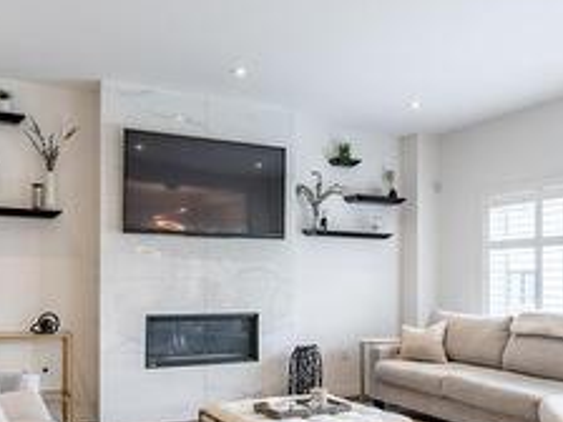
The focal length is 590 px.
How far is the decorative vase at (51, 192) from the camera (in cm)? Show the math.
Opposite edges: (50, 171), (50, 209)
Real size ≈ 29.9 cm
Apparent size = 209 − 171 = 38 px
Depth = focal length × real size ÷ apparent size = 590 × 29.9 ÷ 38 = 464.2 cm
